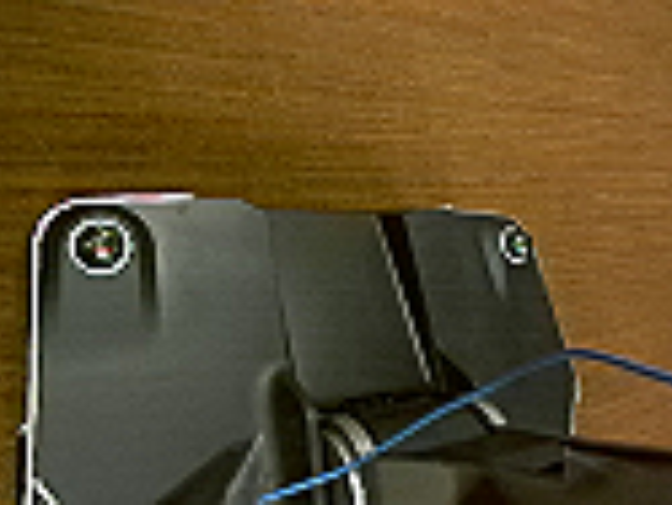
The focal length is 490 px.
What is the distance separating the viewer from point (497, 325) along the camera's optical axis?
0.65 m

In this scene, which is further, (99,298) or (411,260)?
(411,260)

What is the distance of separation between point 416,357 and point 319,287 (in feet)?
0.49

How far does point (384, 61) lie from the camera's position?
0.97 meters

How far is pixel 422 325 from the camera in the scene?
2.000 ft

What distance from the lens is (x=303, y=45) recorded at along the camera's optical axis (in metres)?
0.93

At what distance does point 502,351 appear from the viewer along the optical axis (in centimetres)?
63.9

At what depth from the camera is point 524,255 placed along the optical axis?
71.5 centimetres

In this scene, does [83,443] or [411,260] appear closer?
[83,443]

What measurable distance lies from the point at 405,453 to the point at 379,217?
36.1 cm

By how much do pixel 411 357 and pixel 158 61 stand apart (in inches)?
25.39

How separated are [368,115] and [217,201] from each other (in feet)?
1.34

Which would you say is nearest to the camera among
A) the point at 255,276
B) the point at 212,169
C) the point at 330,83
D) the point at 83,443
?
the point at 83,443

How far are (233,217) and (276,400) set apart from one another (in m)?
0.20

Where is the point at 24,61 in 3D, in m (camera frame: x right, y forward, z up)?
(-0.481, 0.750, 0.295)

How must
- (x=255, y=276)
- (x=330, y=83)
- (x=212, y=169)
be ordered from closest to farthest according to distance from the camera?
(x=255, y=276)
(x=212, y=169)
(x=330, y=83)

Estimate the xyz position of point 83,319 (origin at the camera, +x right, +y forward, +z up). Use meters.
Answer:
(-0.230, 0.443, -0.061)

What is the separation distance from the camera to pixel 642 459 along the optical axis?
26.5 cm

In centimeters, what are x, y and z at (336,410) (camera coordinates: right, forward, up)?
(0.0, 48.9, -15.9)

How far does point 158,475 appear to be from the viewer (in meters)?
0.43

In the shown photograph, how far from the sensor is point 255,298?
1.688ft

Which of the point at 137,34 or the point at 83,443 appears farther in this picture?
the point at 137,34

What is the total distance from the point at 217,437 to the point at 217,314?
11.8 cm
